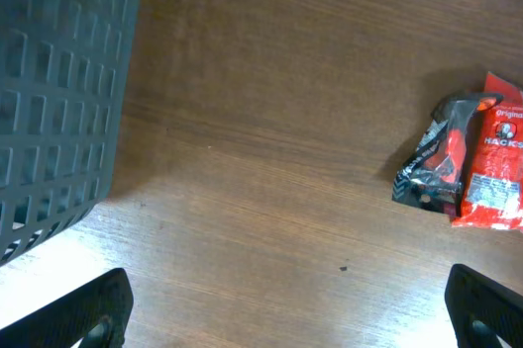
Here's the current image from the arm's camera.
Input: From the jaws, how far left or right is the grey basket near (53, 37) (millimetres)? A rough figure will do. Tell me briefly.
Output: 167 millimeters left, roughly.
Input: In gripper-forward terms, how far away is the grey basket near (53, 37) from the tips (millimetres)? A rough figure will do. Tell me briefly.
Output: Estimated 171 millimeters.
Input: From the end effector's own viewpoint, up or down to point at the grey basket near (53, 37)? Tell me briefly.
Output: Direction: up.
